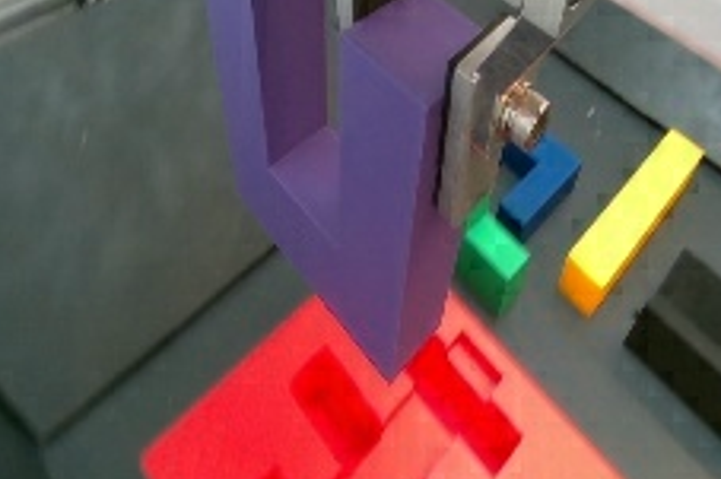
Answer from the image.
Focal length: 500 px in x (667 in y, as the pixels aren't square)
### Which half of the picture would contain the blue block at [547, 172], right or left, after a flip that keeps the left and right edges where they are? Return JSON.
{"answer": "right"}

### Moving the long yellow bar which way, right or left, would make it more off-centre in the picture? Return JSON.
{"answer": "right"}

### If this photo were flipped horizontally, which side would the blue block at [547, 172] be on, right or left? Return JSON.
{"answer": "left"}

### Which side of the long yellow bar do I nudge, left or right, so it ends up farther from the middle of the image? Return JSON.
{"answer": "left"}

